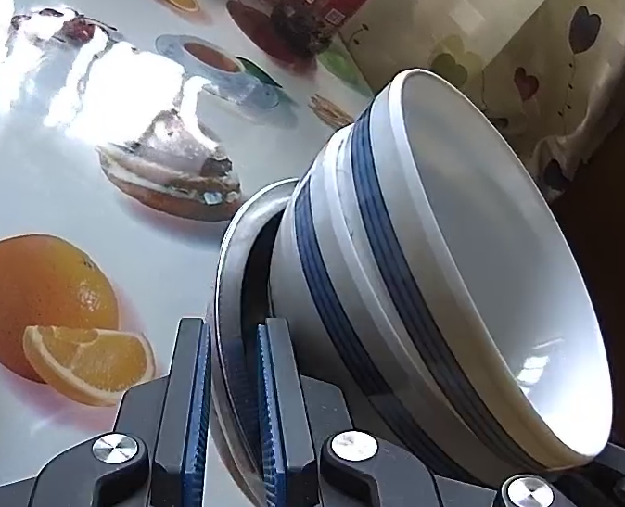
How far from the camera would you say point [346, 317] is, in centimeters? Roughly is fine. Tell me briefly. Looking through the camera, point [346, 317] is about 11 cm away.
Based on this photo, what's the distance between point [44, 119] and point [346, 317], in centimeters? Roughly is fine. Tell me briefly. The direct distance between point [44, 119] and point [346, 317] works out to 21 cm.
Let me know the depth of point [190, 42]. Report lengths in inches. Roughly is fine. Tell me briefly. In camera coordinates, point [190, 42] has a depth of 15 in.
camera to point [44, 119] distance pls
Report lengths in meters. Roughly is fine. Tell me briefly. Measured from the camera, point [44, 119] is 0.25 m away.
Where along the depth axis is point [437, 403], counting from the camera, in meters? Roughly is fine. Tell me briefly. From the lens, point [437, 403] is about 0.11 m away.
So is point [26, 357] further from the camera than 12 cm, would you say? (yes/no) yes
